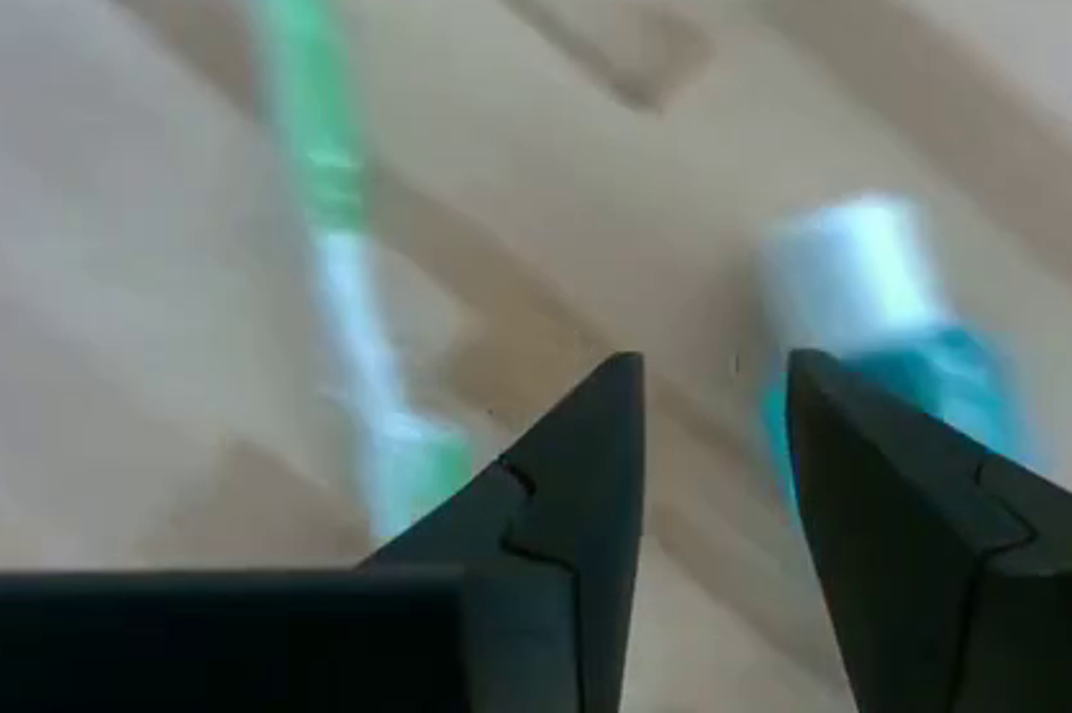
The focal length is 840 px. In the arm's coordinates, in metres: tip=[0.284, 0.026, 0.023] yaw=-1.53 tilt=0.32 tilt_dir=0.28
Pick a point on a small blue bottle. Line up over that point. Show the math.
Small blue bottle: pixel (857, 306)
Spot straight below the gripper: (728, 351)
Gap right in the picture ≈ 0.020 m
Gap up in the picture ≈ 0.009 m
Picture right, in the arm's axes = (cos(yaw), sin(yaw)) = (cos(-1.53), sin(-1.53)) = (0.041, -0.999)
Picture up, in the arm's axes = (-sin(yaw), cos(yaw)) = (0.999, 0.041)
Move = gap right × picture right + gap up × picture up = 0.020 × (0.041, -0.999) + 0.009 × (0.999, 0.041) = (0.010, -0.020) m
Goal = tip + move = (0.284, 0.026) + (0.010, -0.020) = (0.294, 0.006) m
Distance to move = √(0.010² + (-0.020)²) = 0.022 m
Already lined up (within 0.02 m)? 0.022 ≥ 0.02, so no
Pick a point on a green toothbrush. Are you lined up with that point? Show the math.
Green toothbrush: pixel (414, 462)
Spot straight below the gripper: (728, 351)
Gap right in the picture ≈ -0.055 m
Gap up in the picture ≈ -0.020 m
Picture right, in the arm's axes = (cos(yaw), sin(yaw)) = (cos(-1.53), sin(-1.53)) = (0.041, -0.999)
Picture up, in the arm's axes = (-sin(yaw), cos(yaw)) = (0.999, 0.041)
Move = gap right × picture right + gap up × picture up = -0.055 × (0.041, -0.999) + (-0.020) × (0.999, 0.041) = (-0.022, 0.054) m
Goal = tip + move = (0.284, 0.026) + (-0.022, 0.054) = (0.262, 0.080) m
Distance to move = √((-0.022)² + 0.054²) = 0.058 m
Lined up (within 0.02 m)? 0.058 ≥ 0.02, so no
